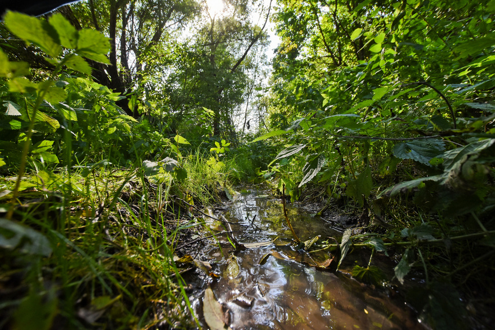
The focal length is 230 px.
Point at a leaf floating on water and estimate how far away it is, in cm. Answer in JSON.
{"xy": [258, 244], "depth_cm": 48.3}
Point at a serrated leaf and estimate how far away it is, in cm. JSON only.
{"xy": [33, 32], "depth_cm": 21.7}
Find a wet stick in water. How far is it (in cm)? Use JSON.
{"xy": [286, 214], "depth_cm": 50.9}
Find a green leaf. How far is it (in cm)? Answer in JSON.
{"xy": [410, 185], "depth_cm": 27.3}
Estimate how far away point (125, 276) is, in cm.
26.3
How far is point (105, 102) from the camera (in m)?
0.613
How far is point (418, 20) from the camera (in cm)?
50.0
